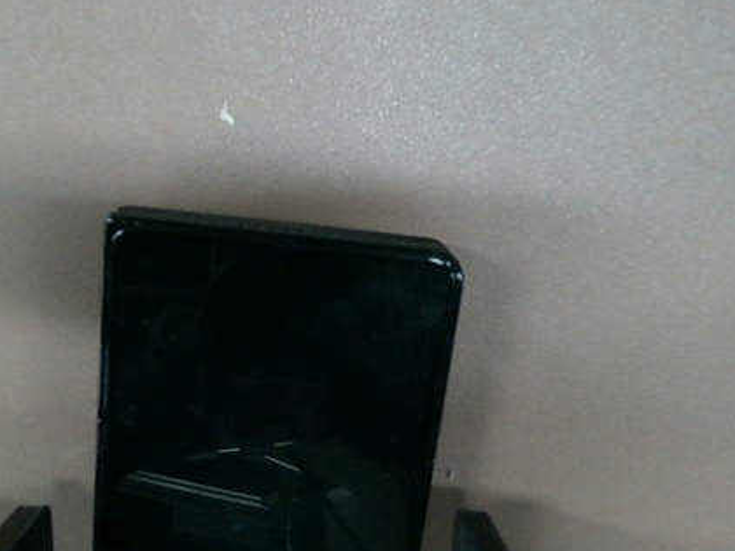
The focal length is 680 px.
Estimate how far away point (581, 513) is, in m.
0.153
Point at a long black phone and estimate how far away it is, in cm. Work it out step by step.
Pixel: (266, 453)
Endpoints: (96, 442), (435, 456)
Span in the image = √((435 − 96)² + (456 − 442)²) = 339 px
Actual span ≈ 6.8 cm
Distance from the camera = focal length × actual span / span in the image = 680 × 6.8 / 339 = 13.6 cm
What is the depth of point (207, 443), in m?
0.134
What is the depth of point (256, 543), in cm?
13.8
